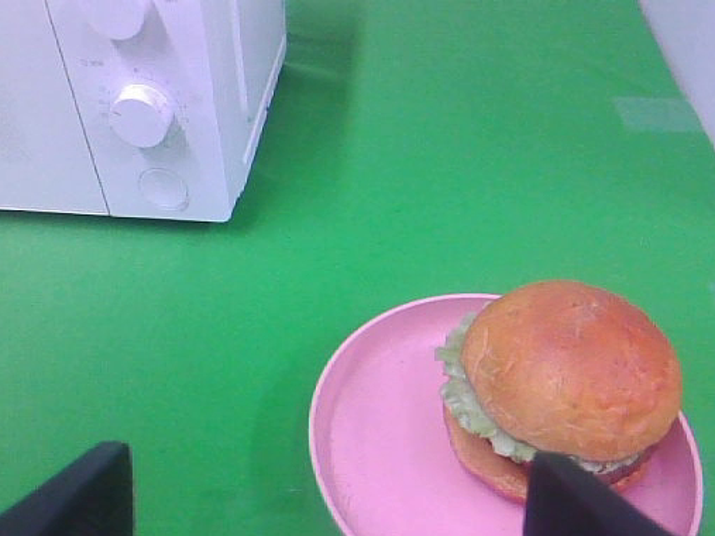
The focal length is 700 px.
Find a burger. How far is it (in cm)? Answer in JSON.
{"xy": [569, 373], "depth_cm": 32.4}
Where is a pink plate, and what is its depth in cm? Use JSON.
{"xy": [378, 481], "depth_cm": 39.1}
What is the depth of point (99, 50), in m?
0.431
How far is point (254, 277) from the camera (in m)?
0.505
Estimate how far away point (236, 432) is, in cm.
41.8
